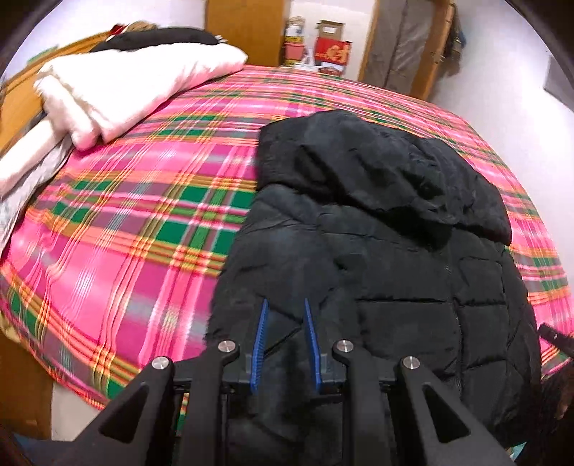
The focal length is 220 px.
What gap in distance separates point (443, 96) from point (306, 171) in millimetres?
2799

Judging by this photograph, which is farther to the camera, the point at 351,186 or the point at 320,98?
the point at 320,98

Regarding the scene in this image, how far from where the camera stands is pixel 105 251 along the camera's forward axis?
212 mm

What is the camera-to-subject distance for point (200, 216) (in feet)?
0.879

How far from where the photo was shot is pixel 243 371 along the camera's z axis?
6.7cm

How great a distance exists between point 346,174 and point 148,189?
0.288m

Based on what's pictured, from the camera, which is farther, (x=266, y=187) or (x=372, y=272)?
(x=266, y=187)

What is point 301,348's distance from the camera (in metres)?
0.150

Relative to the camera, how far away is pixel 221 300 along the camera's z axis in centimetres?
17.4

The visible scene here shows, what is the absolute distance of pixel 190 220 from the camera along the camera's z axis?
261 mm

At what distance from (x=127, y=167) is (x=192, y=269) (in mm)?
278

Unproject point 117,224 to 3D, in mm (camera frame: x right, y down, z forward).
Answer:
(-229, -30, 240)

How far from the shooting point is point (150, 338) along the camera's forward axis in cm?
16.8

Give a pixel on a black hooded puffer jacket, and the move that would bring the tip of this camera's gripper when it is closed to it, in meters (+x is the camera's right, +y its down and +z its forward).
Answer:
[395,251], offset (0.123, -0.029, 0.089)

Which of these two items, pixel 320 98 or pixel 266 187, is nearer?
pixel 266 187

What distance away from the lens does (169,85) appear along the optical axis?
1.512 ft

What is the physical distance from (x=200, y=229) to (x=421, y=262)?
0.867 ft

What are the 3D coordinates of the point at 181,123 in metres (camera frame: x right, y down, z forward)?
(-0.245, -0.292, 0.426)
